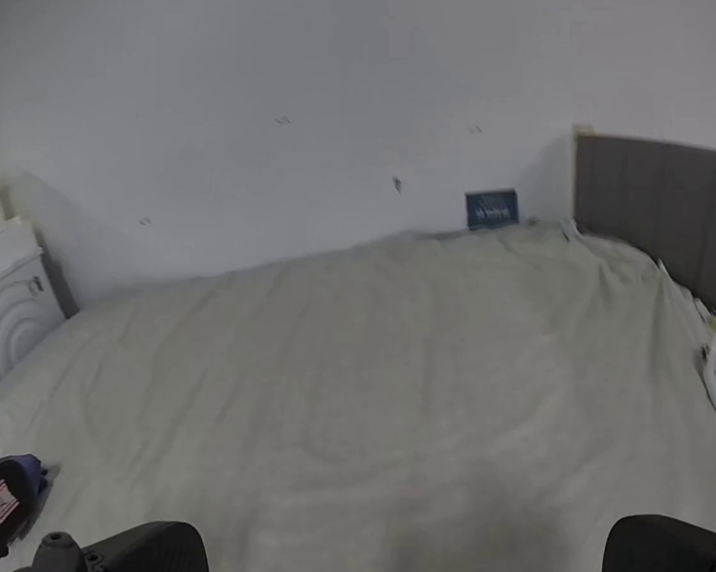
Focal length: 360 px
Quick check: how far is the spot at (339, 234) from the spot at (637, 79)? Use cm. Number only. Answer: 122.3
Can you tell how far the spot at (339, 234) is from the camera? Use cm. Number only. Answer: 125.8
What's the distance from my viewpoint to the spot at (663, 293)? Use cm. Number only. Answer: 49.3
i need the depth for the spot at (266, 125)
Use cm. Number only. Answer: 113.8
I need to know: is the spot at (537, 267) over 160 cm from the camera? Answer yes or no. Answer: No
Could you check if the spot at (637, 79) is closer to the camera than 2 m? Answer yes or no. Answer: Yes
